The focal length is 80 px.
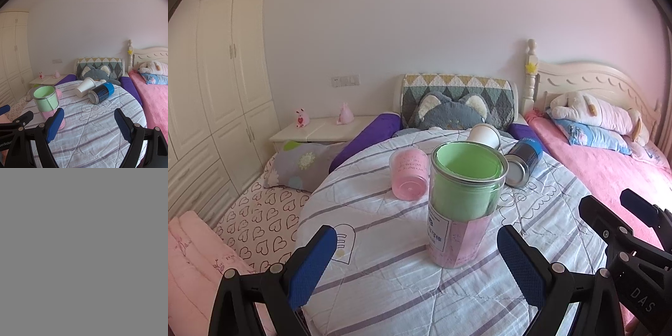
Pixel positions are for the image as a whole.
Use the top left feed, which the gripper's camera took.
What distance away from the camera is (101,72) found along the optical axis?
95.7 centimetres

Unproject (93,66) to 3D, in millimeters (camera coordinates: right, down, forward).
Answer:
(133, -246, 1095)

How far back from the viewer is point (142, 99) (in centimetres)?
53.4

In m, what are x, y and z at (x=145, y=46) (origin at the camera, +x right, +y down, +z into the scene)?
(0.946, -0.618, 0.860)

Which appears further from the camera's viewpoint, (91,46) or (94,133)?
(91,46)

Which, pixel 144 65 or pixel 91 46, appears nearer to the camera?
pixel 144 65

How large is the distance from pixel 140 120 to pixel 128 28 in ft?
4.149

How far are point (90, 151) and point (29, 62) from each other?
2247mm

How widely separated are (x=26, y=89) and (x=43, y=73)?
0.653 metres

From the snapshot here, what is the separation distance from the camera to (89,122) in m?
0.234

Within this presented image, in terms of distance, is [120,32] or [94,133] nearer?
[94,133]

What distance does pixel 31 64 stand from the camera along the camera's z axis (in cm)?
171.6

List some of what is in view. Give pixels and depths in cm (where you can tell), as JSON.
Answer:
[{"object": "pink bed", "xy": [167, 109]}, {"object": "round striped table", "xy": [96, 129], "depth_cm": 20.6}, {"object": "grey cat cushion", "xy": [96, 74], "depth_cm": 96.2}, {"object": "plush toy", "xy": [161, 69]}, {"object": "white paper cup", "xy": [85, 87], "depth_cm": 37.1}]

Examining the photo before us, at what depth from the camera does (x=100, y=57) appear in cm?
119.2

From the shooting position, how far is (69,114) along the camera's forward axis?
0.913 ft

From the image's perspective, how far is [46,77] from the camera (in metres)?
1.549

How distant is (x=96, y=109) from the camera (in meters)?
0.290

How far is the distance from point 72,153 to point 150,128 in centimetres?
48.6
